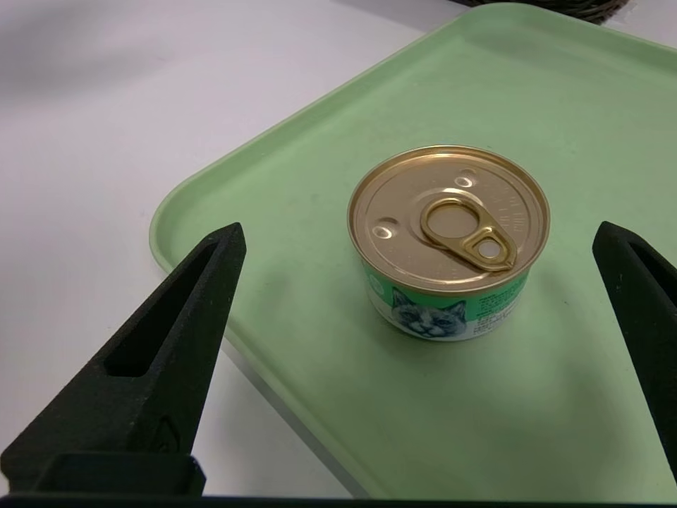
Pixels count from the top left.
quick check: the spot at [671, 255] or the can at [448, 240] closer to cam?
=> The can at [448, 240]
Please compare the spot at [443, 102] and the spot at [663, 358] and say which is nearer to the camera.
=> The spot at [663, 358]
the spot at [383, 195] or the spot at [311, 226] nearer to camera
=> The spot at [383, 195]
Measure the spot at [31, 225] to the can at [448, 240], straight line.
=> 0.202m
How long would a straight line from the spot at [663, 358] to the spot at [443, 102] be?
=> 0.193m
Where along the depth axis is the spot at [110, 214], counting from the camera?
=> 0.228m
